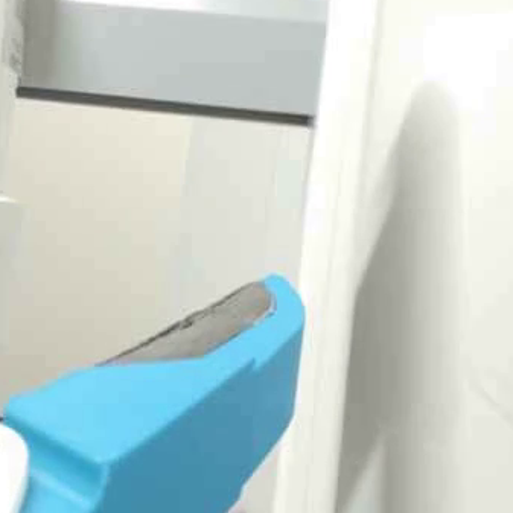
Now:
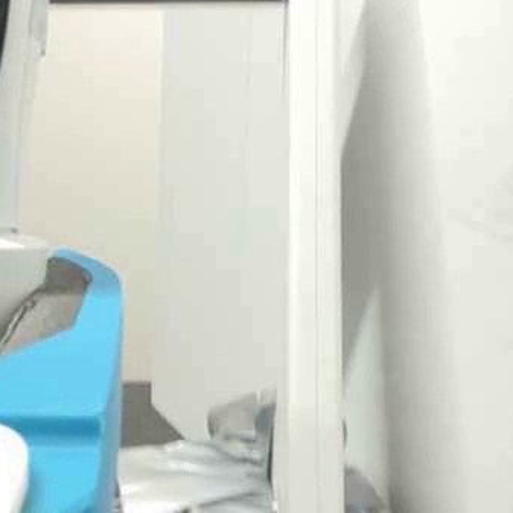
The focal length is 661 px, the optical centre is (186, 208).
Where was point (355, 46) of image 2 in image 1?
[385, 169]
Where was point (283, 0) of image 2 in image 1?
[309, 125]
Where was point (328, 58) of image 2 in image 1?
[349, 201]
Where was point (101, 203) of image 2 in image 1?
[120, 238]
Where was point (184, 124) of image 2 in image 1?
[204, 197]
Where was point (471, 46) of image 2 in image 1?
[509, 206]
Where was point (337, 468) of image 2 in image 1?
out of view
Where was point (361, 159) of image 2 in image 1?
[379, 290]
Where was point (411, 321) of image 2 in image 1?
[416, 487]
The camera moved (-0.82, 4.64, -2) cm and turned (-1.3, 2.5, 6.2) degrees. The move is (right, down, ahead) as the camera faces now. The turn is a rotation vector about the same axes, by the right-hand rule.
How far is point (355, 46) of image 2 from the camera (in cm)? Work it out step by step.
Same point in image 1: (385, 169)
Lens distortion: small
With the camera's turn undone = (385, 169) rotated by (1.3, -2.5, -6.2) degrees = (348, 135)
Disparity in y = 135 − 46 = 89 px
Pixels from centre = 135 − 208 = -73 px
Depth = (focal length × move down − pixels from centre × move ahead) ÷ disparity = (661 × 4.64 − (-73) × (-2)) ÷ 89 = (3067.04 − 146) ÷ 89 = 2921.04 ÷ 89 = 32.8 cm
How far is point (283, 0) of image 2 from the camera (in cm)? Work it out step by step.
Same point in image 1: (309, 125)
Lens distortion: small
With the camera's turn undone = (309, 125) rotated by (1.3, -2.5, -6.2) degrees = (269, 99)
Disparity in y = 99 − 0 = 99 px
Pixels from centre = 99 − 208 = -109 px
Depth = (focal length × move down − pixels from centre × move ahead) ÷ disparity = (661 × 4.64 − (-109) × (-2)) ÷ 99 = (3067.04 − 218) ÷ 99 = 2849.04 ÷ 99 = 28.8 cm
